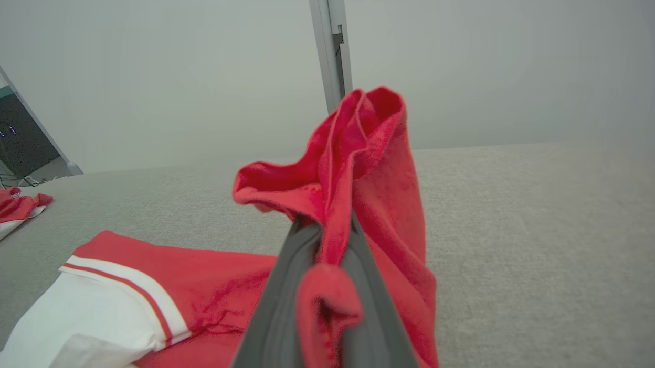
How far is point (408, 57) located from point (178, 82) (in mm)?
559

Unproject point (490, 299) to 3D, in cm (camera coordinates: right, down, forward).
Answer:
(10.3, 7.3, 15.8)

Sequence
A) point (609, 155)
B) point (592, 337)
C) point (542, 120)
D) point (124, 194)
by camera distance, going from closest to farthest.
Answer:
point (592, 337)
point (609, 155)
point (124, 194)
point (542, 120)

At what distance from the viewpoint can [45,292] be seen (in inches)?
8.22

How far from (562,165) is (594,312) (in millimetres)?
183

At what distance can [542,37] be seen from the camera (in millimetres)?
450

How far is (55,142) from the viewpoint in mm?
855

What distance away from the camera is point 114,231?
0.907 ft

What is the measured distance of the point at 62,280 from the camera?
213 millimetres

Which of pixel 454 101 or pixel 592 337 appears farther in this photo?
pixel 454 101

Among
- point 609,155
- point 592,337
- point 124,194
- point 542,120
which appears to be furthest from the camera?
point 542,120

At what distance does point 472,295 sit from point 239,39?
0.623 meters

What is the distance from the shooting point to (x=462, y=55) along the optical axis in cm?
49.4

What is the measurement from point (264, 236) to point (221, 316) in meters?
0.077

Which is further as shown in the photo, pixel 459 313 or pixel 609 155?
pixel 609 155

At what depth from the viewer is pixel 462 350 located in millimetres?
138

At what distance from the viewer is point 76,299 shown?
0.194 meters

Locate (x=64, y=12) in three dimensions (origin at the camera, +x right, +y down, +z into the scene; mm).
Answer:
(-648, -423, 578)

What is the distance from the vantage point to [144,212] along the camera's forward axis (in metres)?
0.302

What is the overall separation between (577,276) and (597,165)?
174 millimetres

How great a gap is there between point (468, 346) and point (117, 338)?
21.5 centimetres

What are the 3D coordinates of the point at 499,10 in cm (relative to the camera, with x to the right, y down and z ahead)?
(31.0, -31.4, 44.1)

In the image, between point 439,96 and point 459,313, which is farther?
point 439,96
